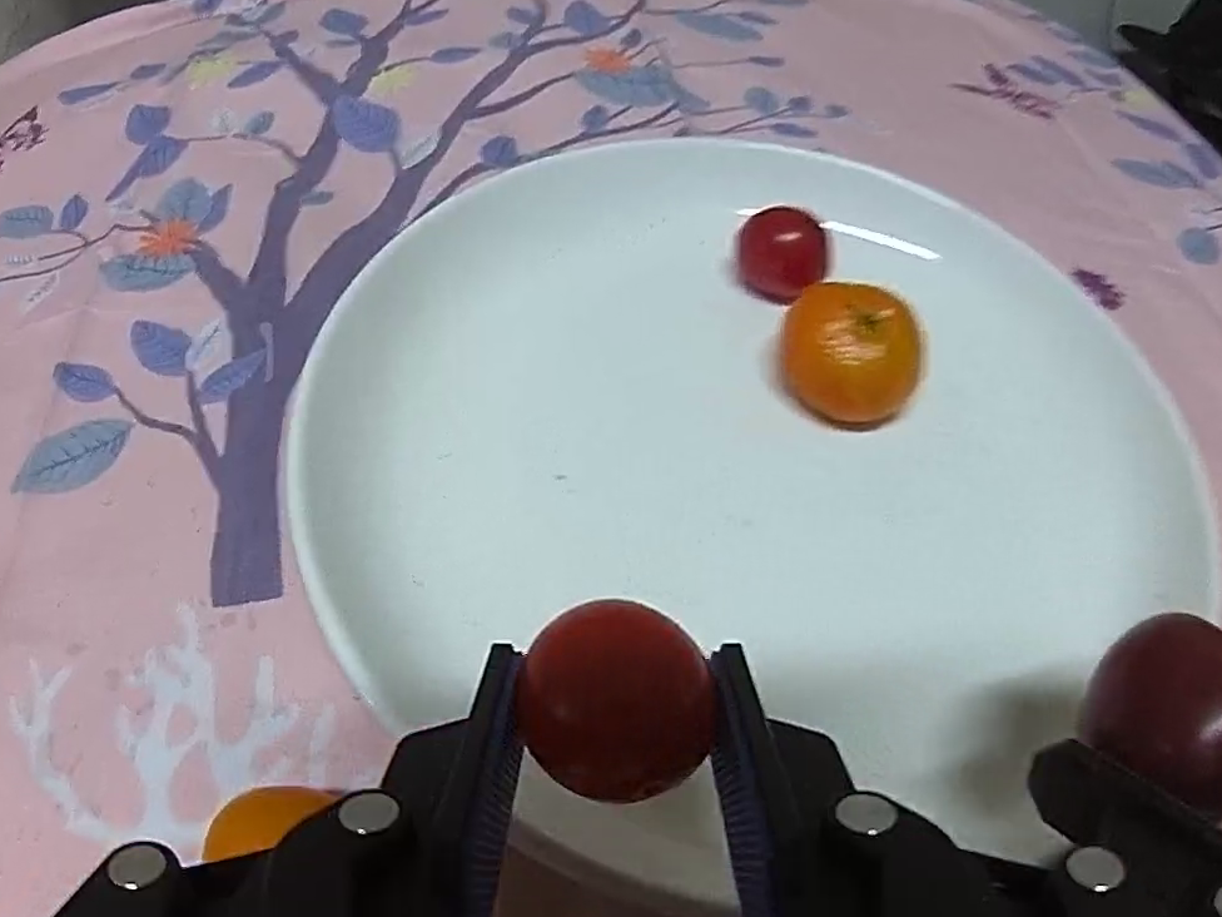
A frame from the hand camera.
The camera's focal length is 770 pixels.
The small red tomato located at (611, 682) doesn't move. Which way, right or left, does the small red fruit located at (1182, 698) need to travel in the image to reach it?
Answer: left
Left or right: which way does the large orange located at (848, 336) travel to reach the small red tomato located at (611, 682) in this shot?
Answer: left
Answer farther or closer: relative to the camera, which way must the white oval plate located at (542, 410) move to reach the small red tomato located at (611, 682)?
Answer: closer
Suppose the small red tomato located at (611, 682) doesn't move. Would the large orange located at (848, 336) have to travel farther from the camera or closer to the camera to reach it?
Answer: closer
